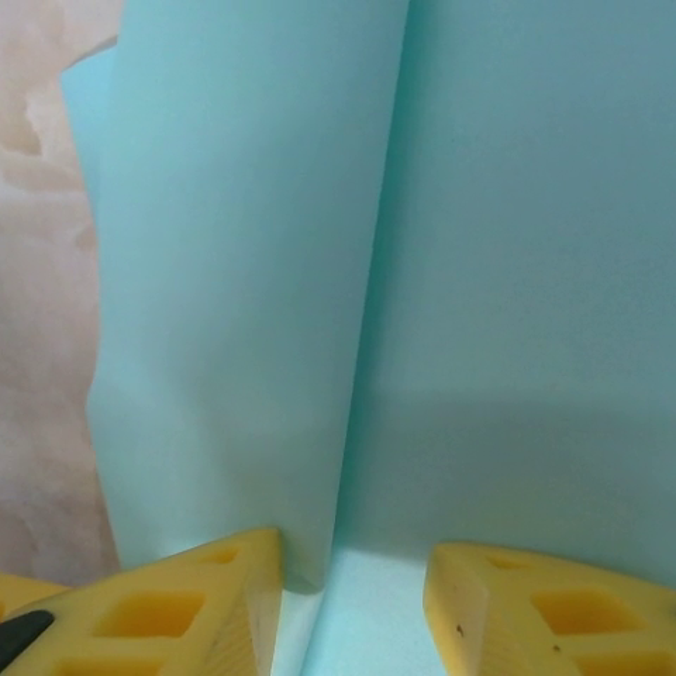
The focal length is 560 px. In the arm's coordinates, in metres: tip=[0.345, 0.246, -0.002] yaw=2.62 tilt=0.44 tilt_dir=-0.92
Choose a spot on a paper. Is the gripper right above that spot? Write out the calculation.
Paper: pixel (530, 411)
Spot straight below the gripper: (370, 553)
Gap right in the picture ≈ 0.024 m
Gap up in the picture ≈ 0.032 m
Picture right, in the arm's axes = (cos(yaw), sin(yaw)) = (cos(2.62), sin(2.62)) = (-0.867, 0.498)
Picture up, in the arm's axes = (-sin(yaw), cos(yaw)) = (-0.498, -0.867)
Move = gap right · picture right + gap up · picture up = 0.024 · (-0.867, 0.498) + 0.032 · (-0.498, -0.867) = (-0.037, -0.016) m
Goal = tip + move = (0.345, 0.246) + (-0.037, -0.016) = (0.308, 0.230) m
Length of the move = √((-0.037)² + (-0.016)²) = 0.040 m
Lined up (within 0.02 m)? 0.040 ≥ 0.02, so no
